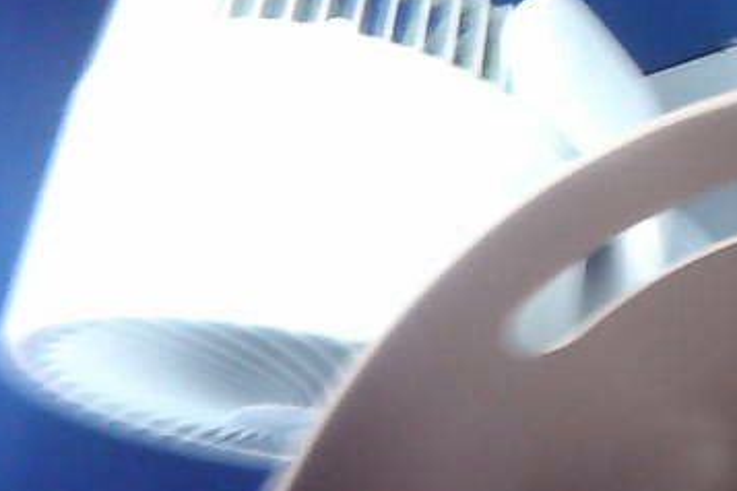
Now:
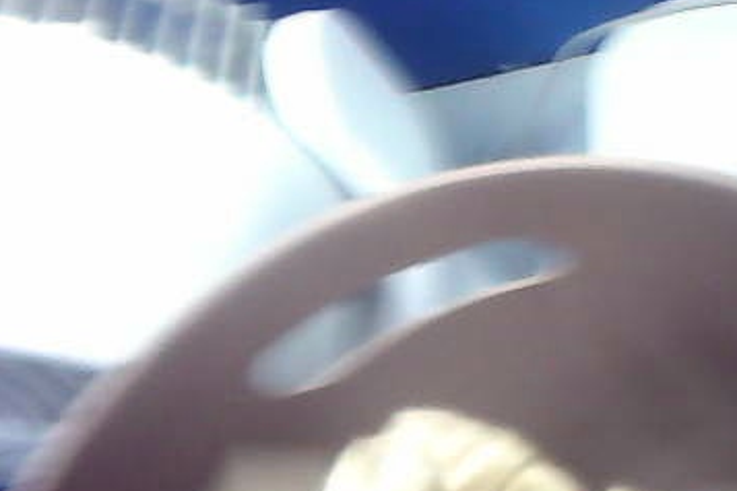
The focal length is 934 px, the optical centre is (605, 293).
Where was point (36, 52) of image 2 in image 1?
[309, 51]
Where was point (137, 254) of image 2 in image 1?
[402, 231]
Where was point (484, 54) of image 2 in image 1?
[708, 29]
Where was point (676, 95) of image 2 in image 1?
out of view
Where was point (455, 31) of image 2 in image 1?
[679, 9]
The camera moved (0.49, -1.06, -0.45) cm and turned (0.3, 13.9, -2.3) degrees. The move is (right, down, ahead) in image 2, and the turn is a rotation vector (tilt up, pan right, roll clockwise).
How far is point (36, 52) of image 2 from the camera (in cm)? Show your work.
Same point in image 1: (309, 51)
Lens distortion: small
Without the rotation = (309, 51) rotated by (-0.3, -13.9, 2.3) degrees = (45, 11)
Parallax in y = 11 − 52 = -41 px
Pixels from centre = 11 − 293 = -282 px
Depth = (focal length × move down − pixels from centre × move ahead) ÷ parallax = (934 × (-1.06) − (-282) × (-0.45)) ÷ (-41) = (-990.04 − 126.9) ÷ (-41) = -1116.94 ÷ (-41) = 27.2 cm
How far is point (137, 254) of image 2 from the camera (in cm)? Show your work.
Same point in image 1: (402, 231)
Lens distortion: small
Without the rotation = (402, 231) rotated by (-0.3, -13.9, 2.3) degrees = (149, 217)
Parallax in y = 217 − 254 = -37 px
Pixels from centre = 217 − 293 = -76 px
Depth = (focal length × move down − pixels from centre × move ahead) ÷ parallax = (934 × (-1.06) − (-76) × (-0.45)) ÷ (-37) = (-990.04 − 34.2) ÷ (-37) = -1024.24 ÷ (-37) = 27.7 cm
